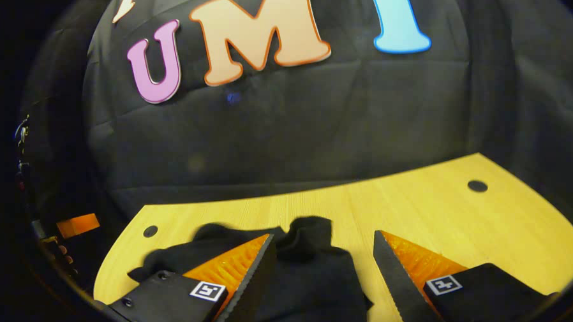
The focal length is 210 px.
Which of pixel x=323, y=82 or the black garment at x=308, y=293 is the shorter distance from the camera? Answer: black garment at x=308, y=293
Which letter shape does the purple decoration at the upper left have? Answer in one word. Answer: U
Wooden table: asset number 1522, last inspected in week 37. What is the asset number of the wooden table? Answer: Asset number 1522
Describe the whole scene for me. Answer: A two-fingered gripper with orange inner pads reaches over a light wooden table where a crumpled piece of black fabric lies. Behind the table hangs a dark backdrop with large colourful letters on it. The view is a wide fisheye one, with dark corners.
What distance separates the yellow wooden tabletop at x=423, y=210 from the camera? (in cm) Number only. Answer: 35.9
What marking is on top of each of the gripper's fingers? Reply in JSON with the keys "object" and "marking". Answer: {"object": "gripper fingers", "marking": "black and white square tag"}
